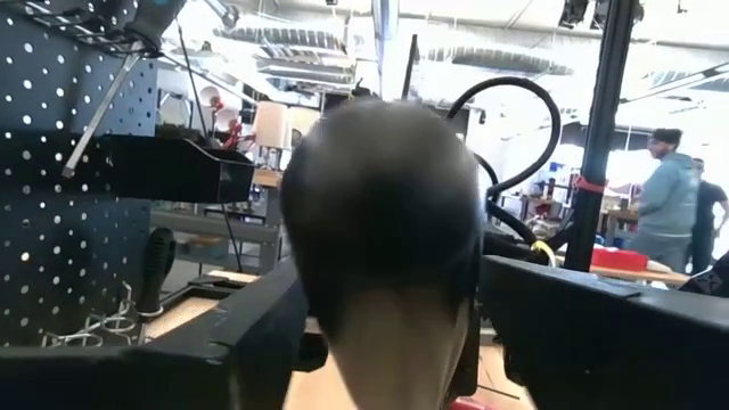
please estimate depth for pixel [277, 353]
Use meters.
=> Approximately 0.074 m.
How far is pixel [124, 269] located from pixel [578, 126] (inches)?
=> Best guess: 193.7 in.
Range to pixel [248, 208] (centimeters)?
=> I'd say 251.2 cm.
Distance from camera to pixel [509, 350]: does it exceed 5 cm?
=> Yes
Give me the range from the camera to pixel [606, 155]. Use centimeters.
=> 65.1 cm, roughly.
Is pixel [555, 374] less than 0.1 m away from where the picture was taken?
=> Yes
